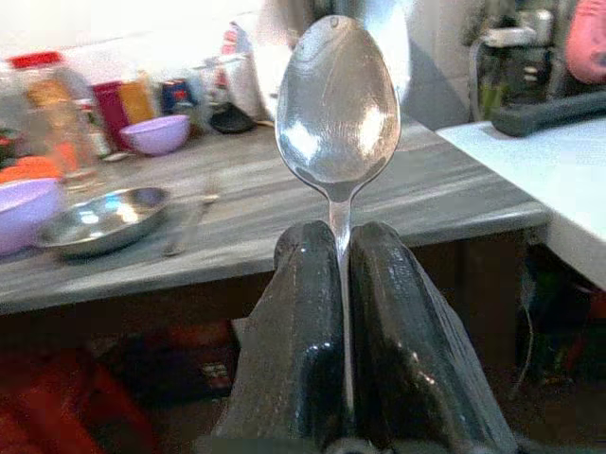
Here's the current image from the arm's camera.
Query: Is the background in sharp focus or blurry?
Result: Blurry
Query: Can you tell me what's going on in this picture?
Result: A dark gripper holds a shiny metal spoon upright in front of a kitchen counter with bowls, a jar and other items on it.
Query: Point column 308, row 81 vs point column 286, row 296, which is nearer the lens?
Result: Point column 286, row 296
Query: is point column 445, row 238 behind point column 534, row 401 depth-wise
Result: No
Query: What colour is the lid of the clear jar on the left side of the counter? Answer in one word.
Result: Red
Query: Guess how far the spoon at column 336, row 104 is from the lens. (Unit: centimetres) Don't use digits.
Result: Twelve centimetres
